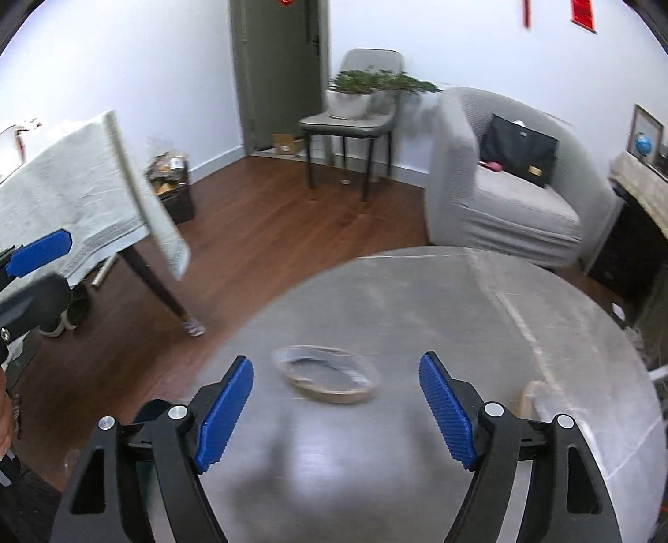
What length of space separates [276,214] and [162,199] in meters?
0.644

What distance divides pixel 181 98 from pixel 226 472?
2.077 meters

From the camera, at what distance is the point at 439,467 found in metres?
0.124

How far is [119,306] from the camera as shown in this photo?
35.08 inches

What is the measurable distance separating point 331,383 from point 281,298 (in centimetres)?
8.9

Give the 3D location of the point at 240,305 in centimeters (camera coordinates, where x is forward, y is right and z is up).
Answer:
(89.9, -32.4, -11.6)

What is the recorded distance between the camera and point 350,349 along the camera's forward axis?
192 mm

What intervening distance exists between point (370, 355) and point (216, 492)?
0.145 metres

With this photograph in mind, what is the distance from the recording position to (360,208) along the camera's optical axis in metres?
1.344

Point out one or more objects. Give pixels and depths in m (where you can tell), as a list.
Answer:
- round grey table (424, 428): 0.145 m
- flattened empty tape ring (327, 375)
- cloth-covered table (72, 198)

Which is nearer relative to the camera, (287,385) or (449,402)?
(449,402)

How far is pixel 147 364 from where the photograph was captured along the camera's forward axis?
709 mm

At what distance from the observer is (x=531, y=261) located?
0.838 meters

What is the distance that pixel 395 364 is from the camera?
0.595 feet

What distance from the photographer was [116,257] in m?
1.126

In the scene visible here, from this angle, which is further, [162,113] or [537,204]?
[162,113]

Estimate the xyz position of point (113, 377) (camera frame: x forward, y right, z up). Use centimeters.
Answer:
(65.6, -77.6, -35.8)

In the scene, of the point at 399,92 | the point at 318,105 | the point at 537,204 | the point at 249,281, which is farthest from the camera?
the point at 318,105
